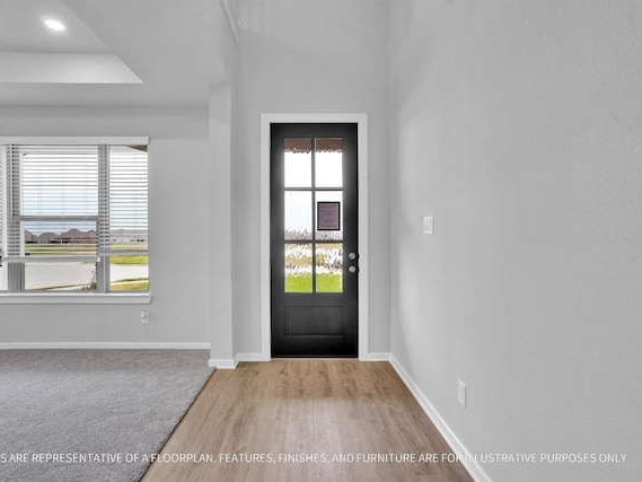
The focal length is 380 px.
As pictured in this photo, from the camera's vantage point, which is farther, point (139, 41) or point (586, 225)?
point (139, 41)

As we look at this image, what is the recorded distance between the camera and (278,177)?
3581mm

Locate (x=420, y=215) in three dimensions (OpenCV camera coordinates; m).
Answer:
(0.69, -0.18, 2.68)

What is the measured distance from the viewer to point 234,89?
11.2ft

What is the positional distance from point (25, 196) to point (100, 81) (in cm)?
157

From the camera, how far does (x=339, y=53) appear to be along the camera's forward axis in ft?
11.6

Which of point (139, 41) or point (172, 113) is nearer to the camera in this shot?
point (139, 41)

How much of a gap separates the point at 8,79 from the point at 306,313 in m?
3.36

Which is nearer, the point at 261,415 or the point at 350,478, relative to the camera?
the point at 350,478

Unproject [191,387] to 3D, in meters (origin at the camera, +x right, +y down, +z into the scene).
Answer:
(-0.98, 1.11, 2.85)

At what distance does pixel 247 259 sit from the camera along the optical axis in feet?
11.6

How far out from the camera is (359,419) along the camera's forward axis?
7.87 feet

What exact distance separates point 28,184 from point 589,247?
471 cm

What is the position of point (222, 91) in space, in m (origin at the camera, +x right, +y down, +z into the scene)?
(-0.86, -1.31, 3.32)

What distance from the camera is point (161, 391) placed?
2789 millimetres

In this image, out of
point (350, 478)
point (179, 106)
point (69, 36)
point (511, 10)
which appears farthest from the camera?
point (179, 106)

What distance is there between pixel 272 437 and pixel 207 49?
8.61ft

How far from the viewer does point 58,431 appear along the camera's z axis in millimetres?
2211

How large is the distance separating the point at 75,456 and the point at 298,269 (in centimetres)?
214

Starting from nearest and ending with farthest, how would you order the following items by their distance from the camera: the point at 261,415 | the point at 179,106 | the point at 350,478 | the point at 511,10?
the point at 511,10 < the point at 350,478 < the point at 261,415 < the point at 179,106

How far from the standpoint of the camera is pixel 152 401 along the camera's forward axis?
2.62 metres

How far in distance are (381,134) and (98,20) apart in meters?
2.34

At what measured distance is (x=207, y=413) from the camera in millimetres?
2470
